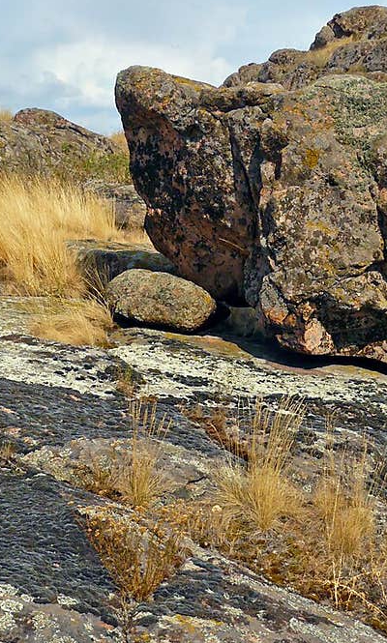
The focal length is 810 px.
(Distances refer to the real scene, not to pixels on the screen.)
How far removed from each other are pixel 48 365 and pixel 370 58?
2569 centimetres

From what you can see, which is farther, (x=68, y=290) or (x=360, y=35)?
(x=360, y=35)

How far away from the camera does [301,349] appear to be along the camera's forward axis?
6.68 metres

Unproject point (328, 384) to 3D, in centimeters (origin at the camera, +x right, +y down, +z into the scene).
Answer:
(108, 50, 648)

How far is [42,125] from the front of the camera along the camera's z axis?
57.7 feet

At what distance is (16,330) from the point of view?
7111mm

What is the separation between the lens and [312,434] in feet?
18.1

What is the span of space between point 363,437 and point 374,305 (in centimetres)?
133

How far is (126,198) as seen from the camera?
519 inches

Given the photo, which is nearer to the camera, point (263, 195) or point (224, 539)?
point (224, 539)

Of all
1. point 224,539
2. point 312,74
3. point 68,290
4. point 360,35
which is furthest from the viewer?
point 360,35

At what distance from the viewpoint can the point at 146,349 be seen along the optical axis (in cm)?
690

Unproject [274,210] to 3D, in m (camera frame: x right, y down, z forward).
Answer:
(0.66, -0.91, 6.52)

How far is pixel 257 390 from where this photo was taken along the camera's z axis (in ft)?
20.4

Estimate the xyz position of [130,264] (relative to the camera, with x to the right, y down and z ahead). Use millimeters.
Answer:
(-679, -623, 8724)

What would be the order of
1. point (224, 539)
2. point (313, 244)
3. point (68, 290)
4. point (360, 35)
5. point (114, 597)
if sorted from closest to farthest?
point (114, 597) → point (224, 539) → point (313, 244) → point (68, 290) → point (360, 35)

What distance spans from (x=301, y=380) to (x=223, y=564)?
2785 mm

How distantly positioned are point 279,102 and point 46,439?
358 centimetres

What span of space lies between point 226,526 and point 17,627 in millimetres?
1350

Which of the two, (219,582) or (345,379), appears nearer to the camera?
(219,582)

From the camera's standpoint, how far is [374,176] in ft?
21.4

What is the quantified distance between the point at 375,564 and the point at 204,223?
4.21 meters

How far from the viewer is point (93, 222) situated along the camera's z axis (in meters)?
11.0
